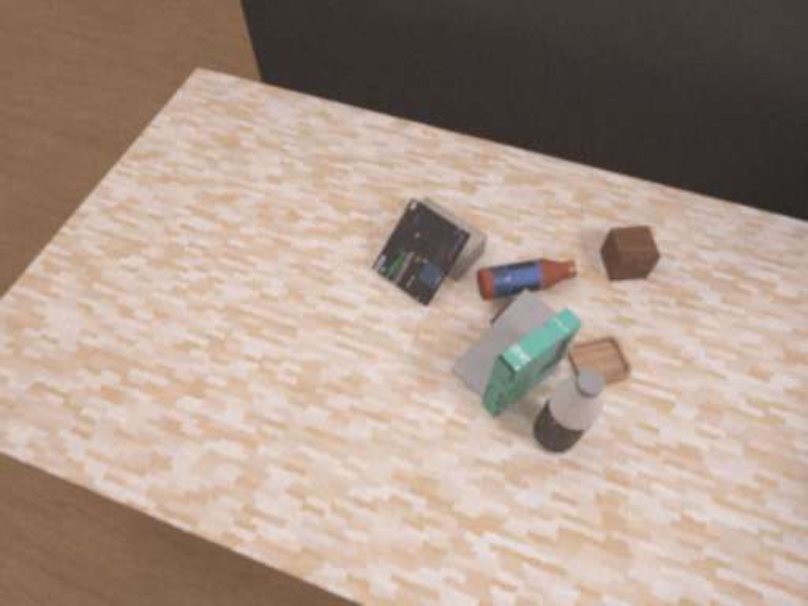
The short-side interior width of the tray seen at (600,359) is 0.058m.
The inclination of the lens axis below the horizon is 59°.
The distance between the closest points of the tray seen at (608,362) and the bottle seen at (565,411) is 0.059m.
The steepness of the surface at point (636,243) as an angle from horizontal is 0°.
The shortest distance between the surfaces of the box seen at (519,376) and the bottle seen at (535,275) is 0.105m.
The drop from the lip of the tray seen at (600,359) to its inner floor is 0.011m.
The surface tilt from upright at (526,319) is 79°.
